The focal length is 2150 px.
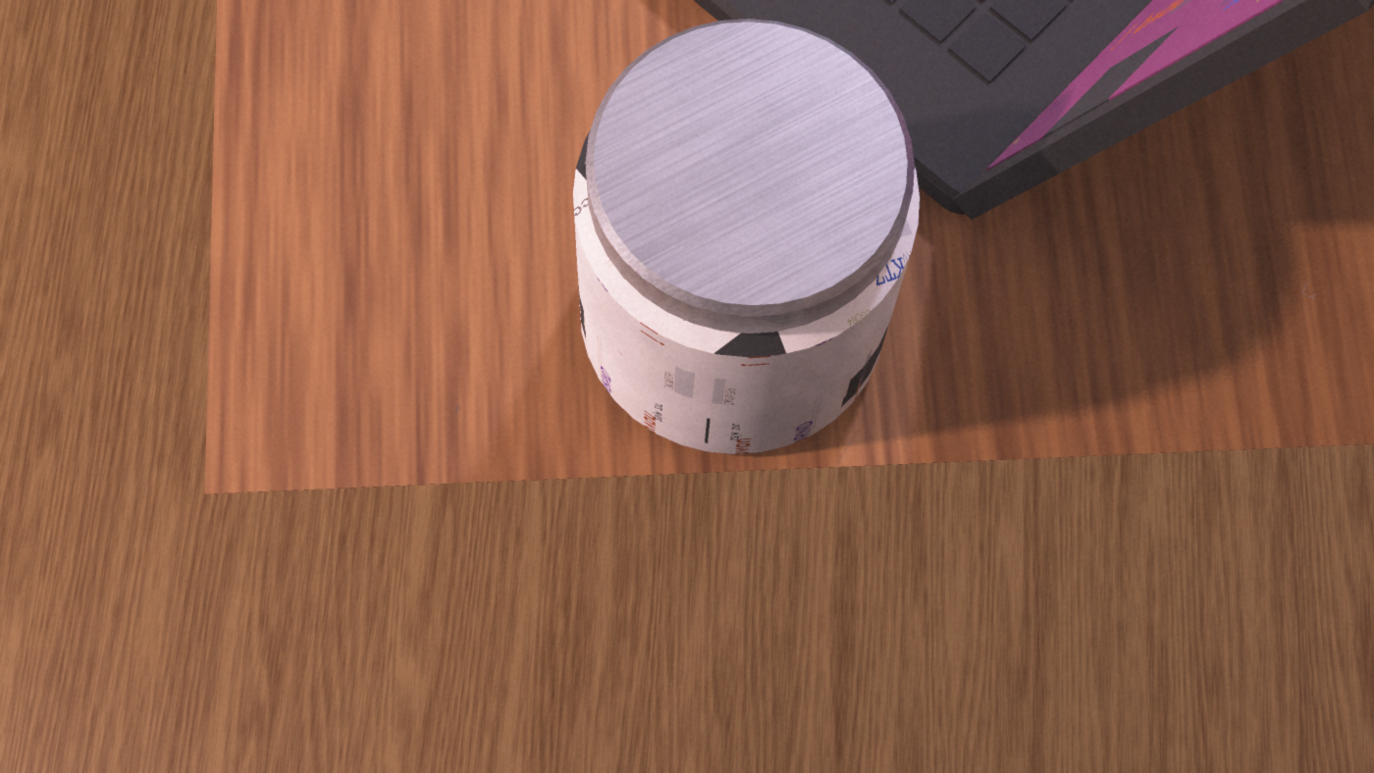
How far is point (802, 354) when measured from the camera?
1.724 feet

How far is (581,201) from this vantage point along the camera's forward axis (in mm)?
532

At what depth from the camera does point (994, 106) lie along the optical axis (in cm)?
62.4

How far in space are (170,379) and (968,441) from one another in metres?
1.04

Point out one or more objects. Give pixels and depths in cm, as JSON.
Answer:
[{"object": "jar", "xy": [742, 233], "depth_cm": 51.0}]

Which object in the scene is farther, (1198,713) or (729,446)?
(1198,713)

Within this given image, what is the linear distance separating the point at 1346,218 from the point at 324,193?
297 millimetres

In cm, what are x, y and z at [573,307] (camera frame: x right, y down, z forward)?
(-3.2, -2.2, 61.2)

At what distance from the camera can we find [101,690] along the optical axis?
1459 mm

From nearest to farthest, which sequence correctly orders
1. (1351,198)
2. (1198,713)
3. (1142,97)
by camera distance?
(1142,97) < (1351,198) < (1198,713)

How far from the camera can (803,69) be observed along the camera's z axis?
1.726ft

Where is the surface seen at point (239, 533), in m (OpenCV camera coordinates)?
(-0.312, 0.102, 1.499)

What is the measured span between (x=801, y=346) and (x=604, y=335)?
0.06m

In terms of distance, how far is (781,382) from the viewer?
1.774ft

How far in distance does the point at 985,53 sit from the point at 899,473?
0.91 metres

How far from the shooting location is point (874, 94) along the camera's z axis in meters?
0.52

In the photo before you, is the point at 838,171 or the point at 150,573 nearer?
the point at 838,171

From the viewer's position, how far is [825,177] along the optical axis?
516 mm
